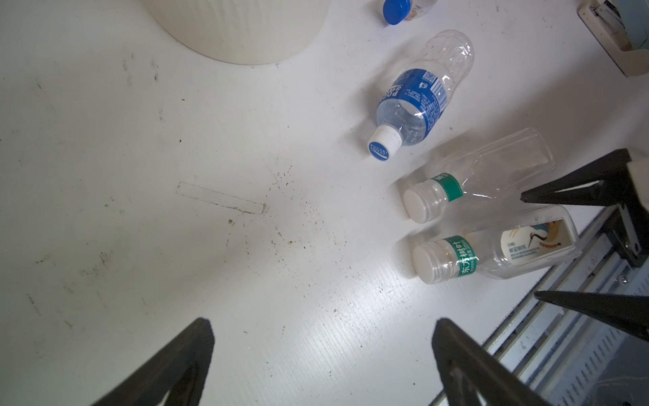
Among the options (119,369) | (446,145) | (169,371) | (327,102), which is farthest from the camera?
(446,145)

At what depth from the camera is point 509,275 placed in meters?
0.228

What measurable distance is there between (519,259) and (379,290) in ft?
0.461

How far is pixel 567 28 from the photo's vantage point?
396 millimetres

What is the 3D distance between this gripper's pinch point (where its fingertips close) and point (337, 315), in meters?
0.155

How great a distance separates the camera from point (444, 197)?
0.788 feet

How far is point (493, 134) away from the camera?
32.1 cm

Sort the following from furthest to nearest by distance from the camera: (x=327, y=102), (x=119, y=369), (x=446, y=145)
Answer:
(x=446, y=145)
(x=327, y=102)
(x=119, y=369)

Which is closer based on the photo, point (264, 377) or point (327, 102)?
point (264, 377)

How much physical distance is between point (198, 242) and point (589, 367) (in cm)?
49.3

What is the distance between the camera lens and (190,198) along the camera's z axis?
0.224 metres

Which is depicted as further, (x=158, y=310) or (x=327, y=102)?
(x=327, y=102)

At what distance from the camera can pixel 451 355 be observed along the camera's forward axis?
0.268ft

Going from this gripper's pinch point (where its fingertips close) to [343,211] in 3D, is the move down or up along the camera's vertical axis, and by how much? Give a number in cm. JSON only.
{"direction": "up", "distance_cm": 4.2}

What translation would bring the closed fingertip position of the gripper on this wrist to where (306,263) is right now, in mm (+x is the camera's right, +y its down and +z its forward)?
(-17, 8, 144)

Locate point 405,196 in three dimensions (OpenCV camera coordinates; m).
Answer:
(0.094, -0.007, 0.263)

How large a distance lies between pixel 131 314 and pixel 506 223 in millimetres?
366

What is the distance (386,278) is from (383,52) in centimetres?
27.0

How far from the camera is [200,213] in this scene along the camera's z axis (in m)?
0.224

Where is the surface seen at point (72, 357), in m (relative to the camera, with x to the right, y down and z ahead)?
(-0.207, 0.119, 0.186)

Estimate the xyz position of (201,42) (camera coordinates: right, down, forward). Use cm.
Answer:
(-12.4, -15.2, 23.0)

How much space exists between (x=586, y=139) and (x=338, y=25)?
42.5 cm

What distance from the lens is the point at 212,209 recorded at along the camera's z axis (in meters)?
0.226

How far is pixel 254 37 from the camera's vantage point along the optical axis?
221 mm

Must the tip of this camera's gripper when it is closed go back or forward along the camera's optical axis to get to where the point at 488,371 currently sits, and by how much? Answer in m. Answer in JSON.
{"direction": "back", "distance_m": 0.028}

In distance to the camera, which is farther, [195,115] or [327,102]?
[327,102]

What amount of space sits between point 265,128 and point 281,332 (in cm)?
19.8
